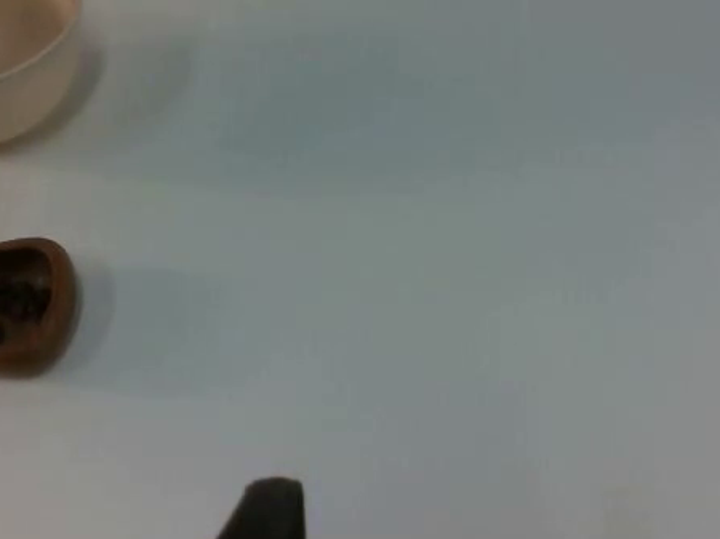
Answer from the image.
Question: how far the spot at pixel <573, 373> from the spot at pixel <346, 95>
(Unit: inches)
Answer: 9.1 inches.

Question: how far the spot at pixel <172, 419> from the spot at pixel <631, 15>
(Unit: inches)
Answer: 15.9 inches.

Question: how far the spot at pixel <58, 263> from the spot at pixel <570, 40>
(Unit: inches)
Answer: 13.7 inches.

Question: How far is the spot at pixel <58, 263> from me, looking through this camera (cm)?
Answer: 47.4 centimetres.

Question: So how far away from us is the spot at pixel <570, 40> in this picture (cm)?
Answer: 62.6 centimetres.

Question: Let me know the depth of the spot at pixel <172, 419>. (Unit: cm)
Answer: 44.3 centimetres.

